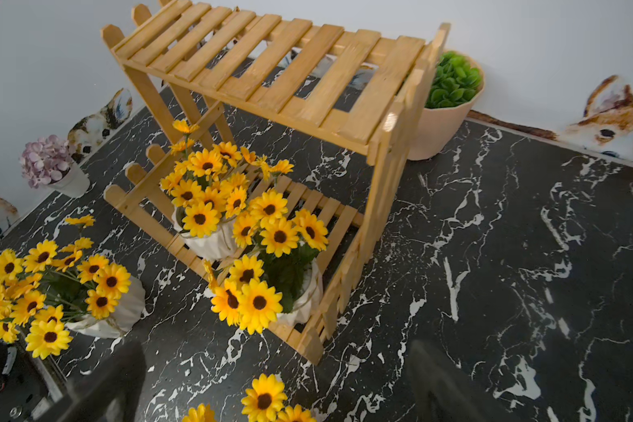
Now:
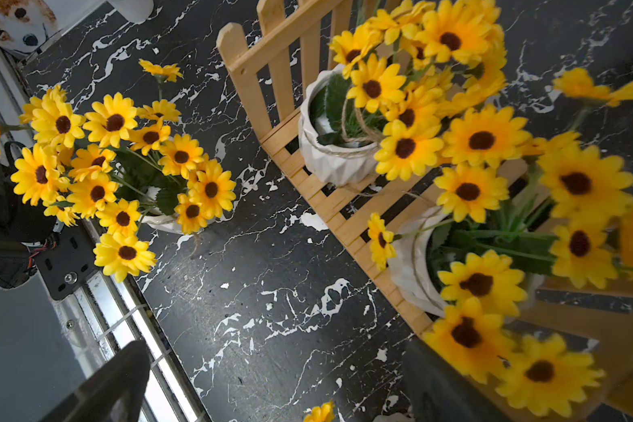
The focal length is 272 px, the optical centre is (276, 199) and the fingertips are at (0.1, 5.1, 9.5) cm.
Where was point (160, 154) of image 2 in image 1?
[78, 271]
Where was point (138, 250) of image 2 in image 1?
[59, 334]
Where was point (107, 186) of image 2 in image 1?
[38, 298]
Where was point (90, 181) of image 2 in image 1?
[25, 298]
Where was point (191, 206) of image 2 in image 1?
[100, 298]
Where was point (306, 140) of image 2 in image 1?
[180, 235]
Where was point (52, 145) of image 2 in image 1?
[0, 281]
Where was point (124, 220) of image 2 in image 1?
[51, 320]
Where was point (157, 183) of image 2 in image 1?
[82, 295]
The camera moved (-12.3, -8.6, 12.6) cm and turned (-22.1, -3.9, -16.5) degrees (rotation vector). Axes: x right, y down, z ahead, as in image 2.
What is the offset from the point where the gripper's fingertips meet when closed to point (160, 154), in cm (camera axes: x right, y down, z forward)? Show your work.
Same point in image 1: (78, 271)
Lens distortion: small
Without the rotation = (78, 271) rotated by (22.1, 3.9, 16.5) degrees = (106, 110)
Disparity in x = 106 - 160 = -54 px
Pixels from centre = 106 - 276 = -170 px
Depth = (focal length * move right - pixels from centre * move ahead) / disparity = (272 * (-12.3) - (-170) * 12.6) / (-54) = (-3345.6 - (-2142)) / (-54) = -1203.6 / (-54) = 22.3 cm
Right of the camera ≈ -9.6 cm
Down from the camera ≈ -3.4 cm
Offset = (right, down, depth) - fingertips = (-9.6, -3.4, 22.3) - (0.1, 5.1, 9.5) = (-9.7, -8.5, 12.8) cm
Between the fingers? no
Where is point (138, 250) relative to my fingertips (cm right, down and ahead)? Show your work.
Same point in image 1: (59, 334)
Lens distortion: small, but non-square pixels can throw off triangulation
Depth ≈ 18.8 cm
Right of the camera ≈ -9.5 cm
Down from the camera ≈ 3.3 cm
Offset = (right, down, depth) - fingertips = (-9.5, 3.3, 18.8) - (0.1, 5.1, 9.5) = (-9.6, -1.8, 9.3) cm
Between the fingers? no
